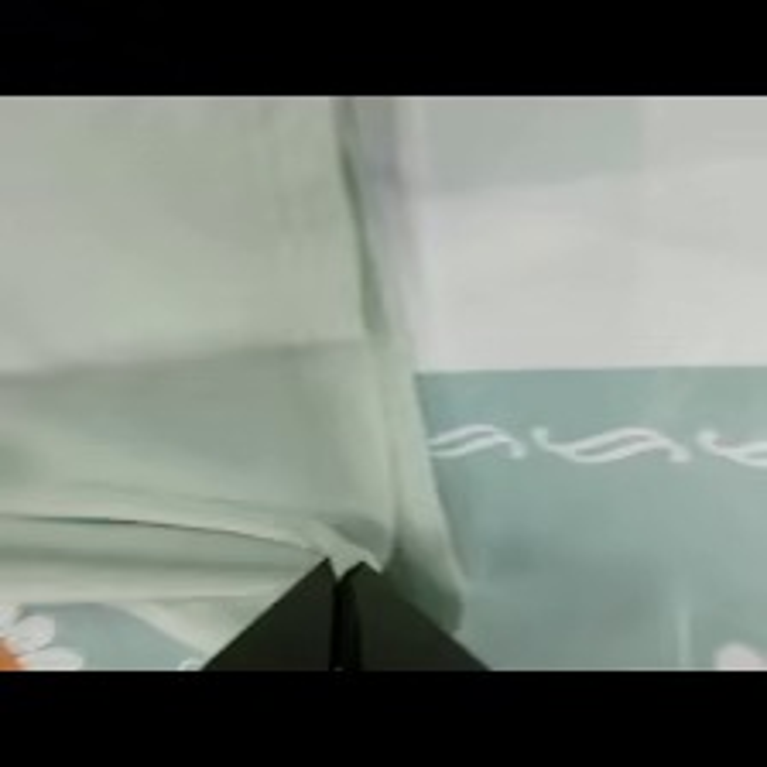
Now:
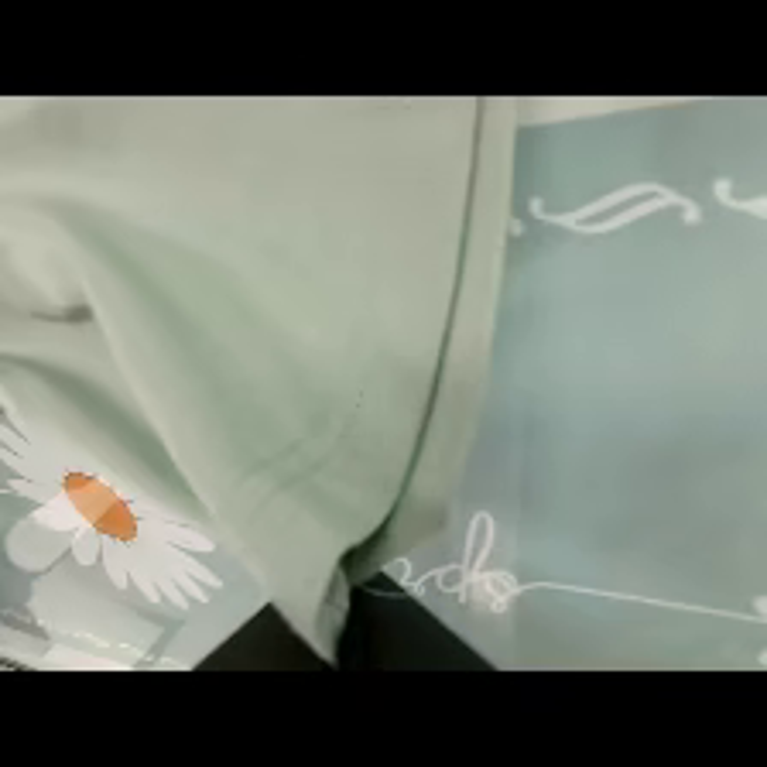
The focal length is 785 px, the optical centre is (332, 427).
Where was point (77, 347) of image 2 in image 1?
out of view
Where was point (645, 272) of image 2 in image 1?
[486, 489]
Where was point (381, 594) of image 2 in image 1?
on the gripper
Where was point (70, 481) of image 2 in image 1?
out of view
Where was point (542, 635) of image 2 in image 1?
out of view
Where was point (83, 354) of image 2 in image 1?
out of view
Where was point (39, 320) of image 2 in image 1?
out of view
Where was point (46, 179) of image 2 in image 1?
out of view
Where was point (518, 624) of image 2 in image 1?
out of view
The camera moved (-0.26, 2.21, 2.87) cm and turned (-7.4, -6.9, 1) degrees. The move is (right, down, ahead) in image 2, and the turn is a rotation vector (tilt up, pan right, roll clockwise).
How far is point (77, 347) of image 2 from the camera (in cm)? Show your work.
In image 1: out of view, so can't triangulate
Estimated depth ≈ 27.6 cm
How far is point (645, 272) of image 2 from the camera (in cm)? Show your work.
In image 1: (486, 489)
Lens distortion: small
With the camera's turn undone = (486, 489) rotated by (7.4, 6.9, -1) degrees = (587, 384)
Shift in y = 384 - 272 = 112 px
Pixels from centre = 384 - 427 = -43 px
Depth = (focal length · move down - pixels from centre · move ahead) / shift = (785 · 2.21 - (-43) · 2.87) / 112 = (1734.85 - (-123.41)) / 112 = 1858.26 / 112 = 16.6 cm
